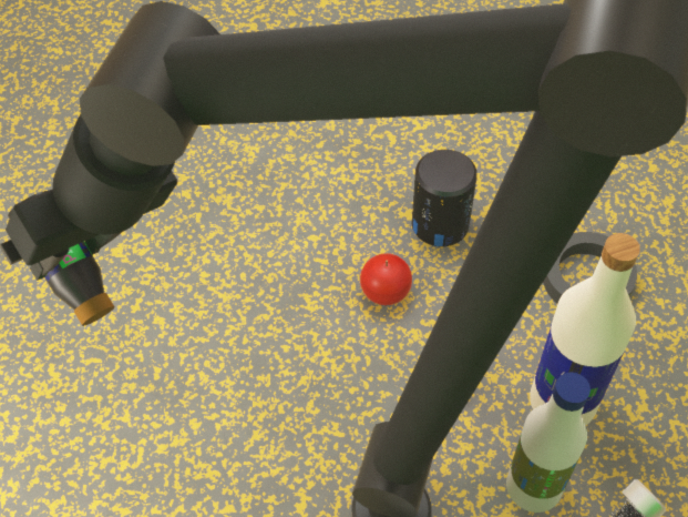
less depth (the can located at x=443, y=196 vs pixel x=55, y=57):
the can located at x=443, y=196
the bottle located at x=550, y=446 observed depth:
36 inches
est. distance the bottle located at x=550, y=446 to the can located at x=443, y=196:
14 inches
